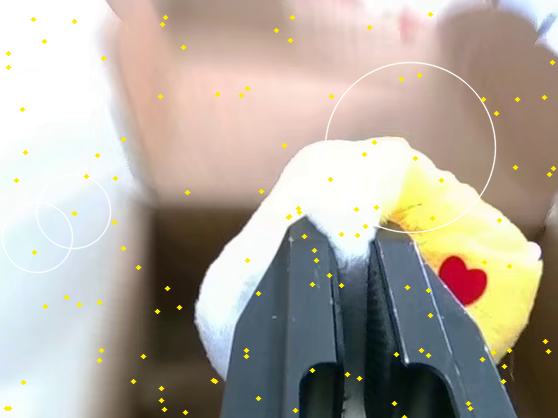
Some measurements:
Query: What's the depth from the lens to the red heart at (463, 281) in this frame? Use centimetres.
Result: The camera is 10.1 centimetres from the red heart at (463, 281).
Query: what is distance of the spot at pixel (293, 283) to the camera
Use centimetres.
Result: It's 6.7 centimetres away.
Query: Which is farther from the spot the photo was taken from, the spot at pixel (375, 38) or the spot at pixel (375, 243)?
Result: The spot at pixel (375, 38) is deeper.
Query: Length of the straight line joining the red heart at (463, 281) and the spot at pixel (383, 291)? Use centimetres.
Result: Best guess: 4.4 centimetres.
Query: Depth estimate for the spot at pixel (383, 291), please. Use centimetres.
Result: Depth: 6.7 centimetres.
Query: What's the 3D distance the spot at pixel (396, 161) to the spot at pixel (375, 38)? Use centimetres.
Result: Around 25.4 centimetres, point to point.
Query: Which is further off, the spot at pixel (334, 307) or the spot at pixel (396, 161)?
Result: It's the spot at pixel (396, 161).
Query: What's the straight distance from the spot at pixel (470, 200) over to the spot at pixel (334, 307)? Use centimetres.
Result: It comes to 6.2 centimetres.
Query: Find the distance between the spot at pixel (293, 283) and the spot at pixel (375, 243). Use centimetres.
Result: ~1.8 centimetres
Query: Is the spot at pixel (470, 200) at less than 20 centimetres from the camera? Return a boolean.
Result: True
